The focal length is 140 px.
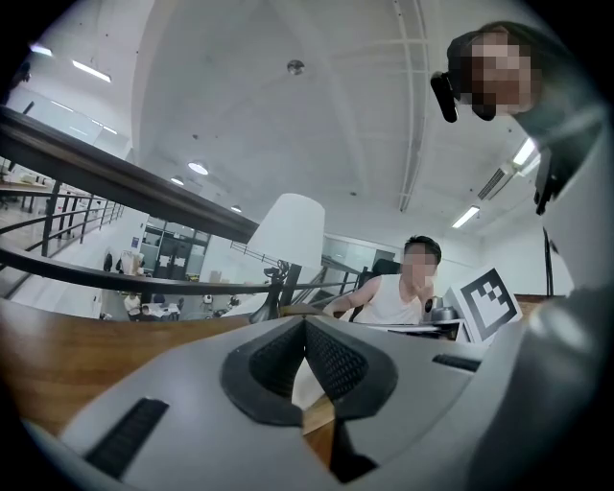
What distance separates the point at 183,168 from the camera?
12.404 ft

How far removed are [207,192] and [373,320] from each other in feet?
20.875

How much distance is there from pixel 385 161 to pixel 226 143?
3.880 meters

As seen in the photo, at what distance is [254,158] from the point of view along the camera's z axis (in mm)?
3644

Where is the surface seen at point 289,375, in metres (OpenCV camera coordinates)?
(-0.011, 0.091, 0.081)

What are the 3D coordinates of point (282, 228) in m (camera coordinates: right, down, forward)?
(-0.051, -0.039, 0.323)

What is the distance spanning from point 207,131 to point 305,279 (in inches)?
190.66

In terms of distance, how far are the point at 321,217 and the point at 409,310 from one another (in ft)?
2.384

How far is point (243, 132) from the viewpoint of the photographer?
8.933 ft

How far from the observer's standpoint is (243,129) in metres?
2.637

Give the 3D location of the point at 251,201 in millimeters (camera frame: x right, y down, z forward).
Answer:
(-2333, -1944, 6002)

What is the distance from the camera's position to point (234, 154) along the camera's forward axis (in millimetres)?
3544

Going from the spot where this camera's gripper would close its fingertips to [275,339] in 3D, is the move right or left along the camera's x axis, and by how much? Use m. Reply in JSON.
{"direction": "left", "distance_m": 0.025}

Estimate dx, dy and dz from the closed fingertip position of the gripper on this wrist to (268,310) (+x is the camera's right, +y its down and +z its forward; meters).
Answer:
(-0.110, 0.125, 0.267)

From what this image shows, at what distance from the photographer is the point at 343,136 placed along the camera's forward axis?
7.767 feet

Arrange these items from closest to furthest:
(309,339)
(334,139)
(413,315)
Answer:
(309,339) < (413,315) < (334,139)

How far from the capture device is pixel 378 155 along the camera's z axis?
252.3cm

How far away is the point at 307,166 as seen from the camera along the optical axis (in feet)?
11.668

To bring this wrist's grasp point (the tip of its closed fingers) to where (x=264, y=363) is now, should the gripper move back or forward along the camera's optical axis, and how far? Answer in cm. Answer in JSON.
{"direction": "back", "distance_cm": 4.7}

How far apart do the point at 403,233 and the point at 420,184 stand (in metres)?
1.659

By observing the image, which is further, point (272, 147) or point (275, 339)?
point (272, 147)

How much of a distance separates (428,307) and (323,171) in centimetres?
402.1

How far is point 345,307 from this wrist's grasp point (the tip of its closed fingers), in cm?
83.9

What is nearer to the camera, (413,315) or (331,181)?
(413,315)

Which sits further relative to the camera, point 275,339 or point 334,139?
point 334,139

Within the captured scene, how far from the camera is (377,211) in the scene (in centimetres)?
419.3

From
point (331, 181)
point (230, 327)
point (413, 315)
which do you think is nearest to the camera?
point (230, 327)
